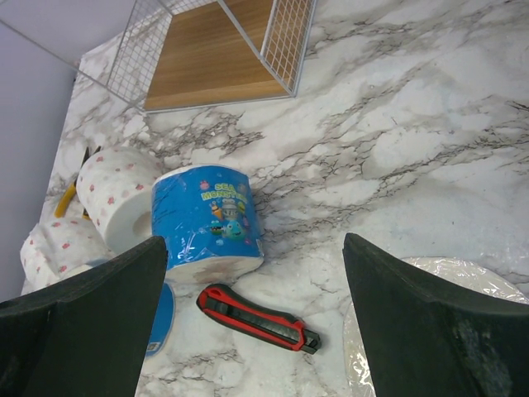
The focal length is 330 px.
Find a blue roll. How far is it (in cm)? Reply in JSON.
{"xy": [204, 217], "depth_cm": 30.7}
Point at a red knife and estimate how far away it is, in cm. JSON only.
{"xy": [274, 327], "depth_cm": 33.2}
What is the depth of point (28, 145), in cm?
72.4
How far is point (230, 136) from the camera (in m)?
0.45
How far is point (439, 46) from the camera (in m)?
0.33
